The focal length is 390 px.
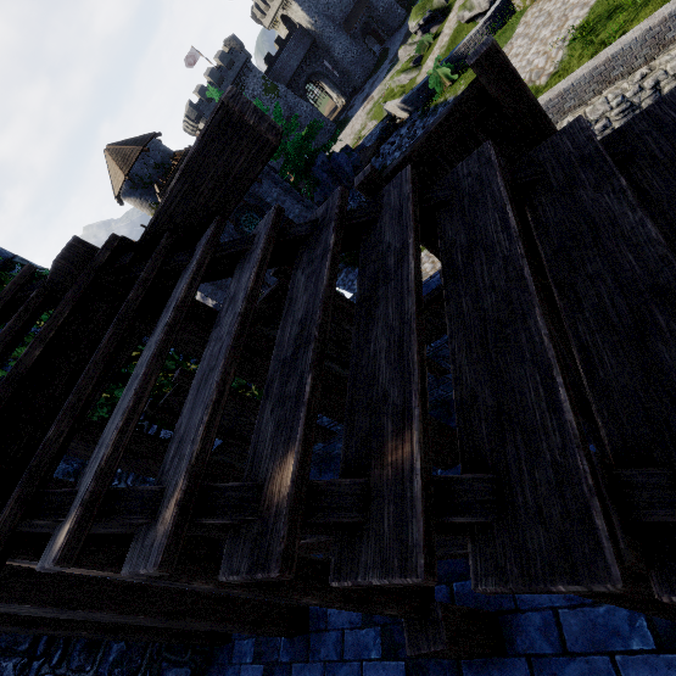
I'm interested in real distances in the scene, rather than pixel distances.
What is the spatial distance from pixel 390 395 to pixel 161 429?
281 inches

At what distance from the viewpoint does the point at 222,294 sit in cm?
3379

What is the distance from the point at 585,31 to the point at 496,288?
18.5 m

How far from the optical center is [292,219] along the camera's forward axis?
73.9 feet

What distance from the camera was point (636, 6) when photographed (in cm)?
1230

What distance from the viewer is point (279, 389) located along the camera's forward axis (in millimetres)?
1500

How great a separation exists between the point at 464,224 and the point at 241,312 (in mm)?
1038

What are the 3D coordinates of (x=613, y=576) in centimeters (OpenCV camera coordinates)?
(54, 47, 74)

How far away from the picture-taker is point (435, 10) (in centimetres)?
3298

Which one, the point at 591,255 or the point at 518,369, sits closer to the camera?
the point at 518,369

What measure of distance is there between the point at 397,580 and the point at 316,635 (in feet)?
16.0

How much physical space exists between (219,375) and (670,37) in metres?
17.1

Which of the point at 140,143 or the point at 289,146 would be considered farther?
the point at 140,143

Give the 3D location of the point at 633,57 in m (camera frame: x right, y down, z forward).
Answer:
(9.43, -8.91, 12.03)

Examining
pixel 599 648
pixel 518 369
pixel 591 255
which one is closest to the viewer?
pixel 518 369

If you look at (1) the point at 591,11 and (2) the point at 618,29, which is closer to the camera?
(2) the point at 618,29

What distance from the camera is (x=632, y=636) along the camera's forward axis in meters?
2.54

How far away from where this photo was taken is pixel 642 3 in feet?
39.8

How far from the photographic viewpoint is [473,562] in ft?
3.19

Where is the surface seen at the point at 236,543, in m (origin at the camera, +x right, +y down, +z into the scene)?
(-0.31, 0.64, 1.22)

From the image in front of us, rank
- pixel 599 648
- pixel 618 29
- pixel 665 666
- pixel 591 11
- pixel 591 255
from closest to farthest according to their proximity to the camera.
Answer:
pixel 591 255, pixel 665 666, pixel 599 648, pixel 618 29, pixel 591 11

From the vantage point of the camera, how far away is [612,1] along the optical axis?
43.3 feet

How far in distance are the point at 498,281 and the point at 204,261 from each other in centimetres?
151
